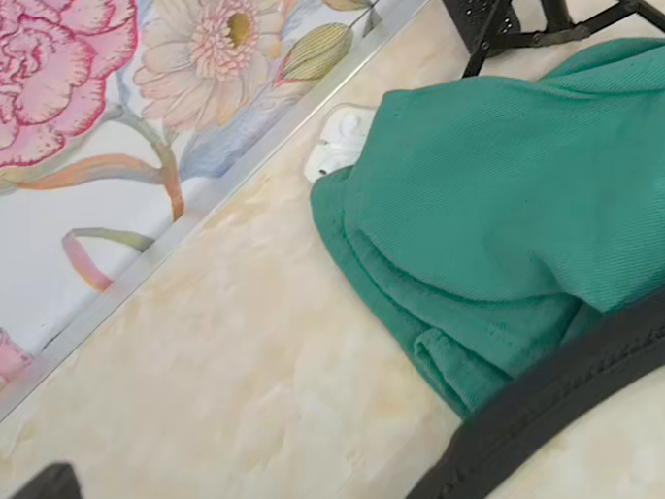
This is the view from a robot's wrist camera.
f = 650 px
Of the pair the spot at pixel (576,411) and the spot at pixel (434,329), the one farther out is the spot at pixel (434,329).
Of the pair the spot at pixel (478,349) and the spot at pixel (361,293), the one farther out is the spot at pixel (361,293).
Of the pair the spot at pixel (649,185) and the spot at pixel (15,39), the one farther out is the spot at pixel (15,39).
